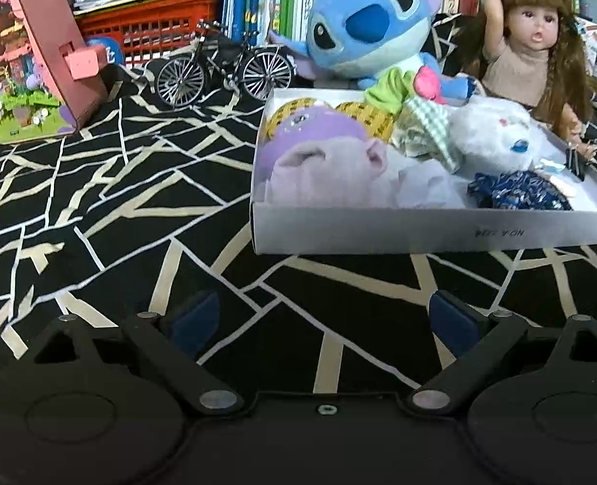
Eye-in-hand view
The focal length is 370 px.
| the surface at (x=143, y=354) camera distance (m) | 0.075 |
| the surface at (x=45, y=96) observed depth (m) | 0.329 |
| camera range to the surface at (x=447, y=135) (m) | 0.256 |
| the surface at (x=239, y=196) compared to the surface at (x=484, y=26), nearer | surface at (x=239, y=196) |
| excess range of the surface at (x=198, y=162) relative to the surface at (x=290, y=223) (m) | 0.104 |
| Distance (the surface at (x=290, y=223), the surface at (x=45, y=96)) (m) | 0.365 |
